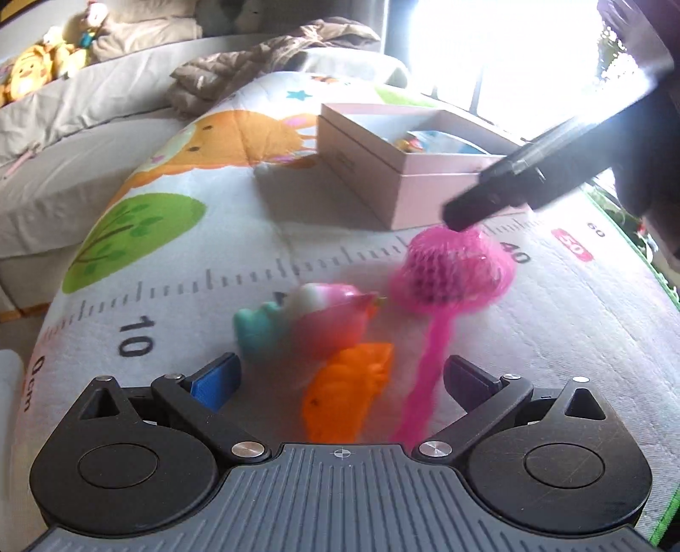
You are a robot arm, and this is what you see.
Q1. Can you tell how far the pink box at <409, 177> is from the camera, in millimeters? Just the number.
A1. 230

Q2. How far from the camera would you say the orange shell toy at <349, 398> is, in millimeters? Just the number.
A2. 124

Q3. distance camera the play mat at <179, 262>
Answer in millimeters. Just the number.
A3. 205

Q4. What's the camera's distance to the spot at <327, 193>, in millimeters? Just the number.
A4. 304

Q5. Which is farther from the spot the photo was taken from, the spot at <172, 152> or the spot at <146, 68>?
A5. spot at <146, 68>

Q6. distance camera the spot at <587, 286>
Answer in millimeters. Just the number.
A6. 231

